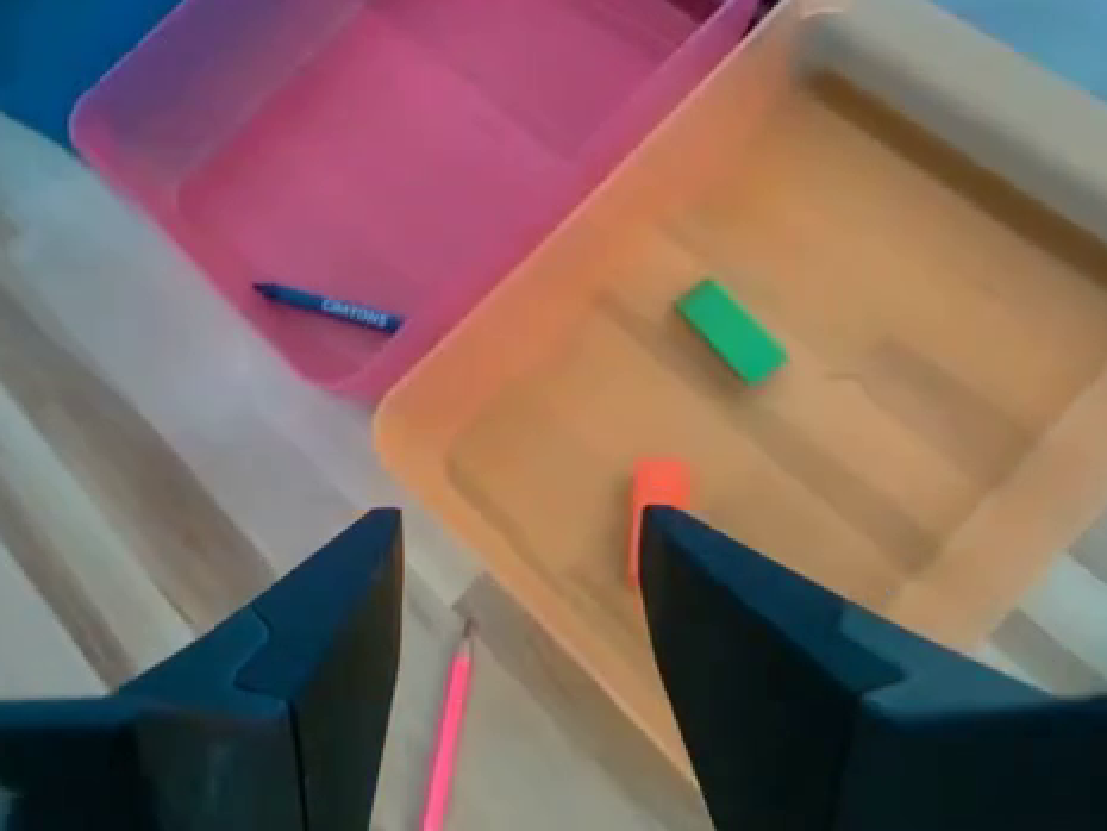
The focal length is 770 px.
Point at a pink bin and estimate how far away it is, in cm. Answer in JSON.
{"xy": [355, 127], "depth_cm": 38.3}
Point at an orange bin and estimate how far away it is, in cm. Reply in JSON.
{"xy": [943, 217], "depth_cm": 32.1}
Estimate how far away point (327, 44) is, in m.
0.399
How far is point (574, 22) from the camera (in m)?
0.376
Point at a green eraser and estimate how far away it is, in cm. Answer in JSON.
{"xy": [746, 346], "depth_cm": 31.4}
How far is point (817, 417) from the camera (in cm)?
31.0
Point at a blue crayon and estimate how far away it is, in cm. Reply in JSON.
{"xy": [355, 313], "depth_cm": 35.2}
